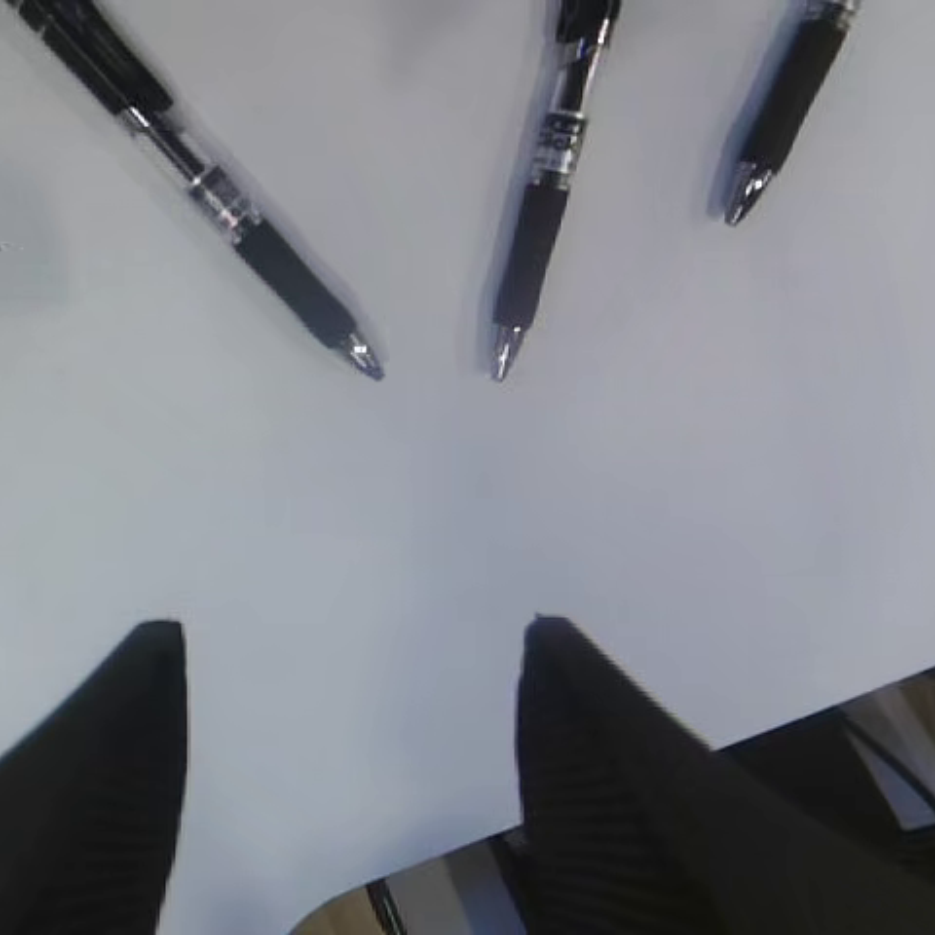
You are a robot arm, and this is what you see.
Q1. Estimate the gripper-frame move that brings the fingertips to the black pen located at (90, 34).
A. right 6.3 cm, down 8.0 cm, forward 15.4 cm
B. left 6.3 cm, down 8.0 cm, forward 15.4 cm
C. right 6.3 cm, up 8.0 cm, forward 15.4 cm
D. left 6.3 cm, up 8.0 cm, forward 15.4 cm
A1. D

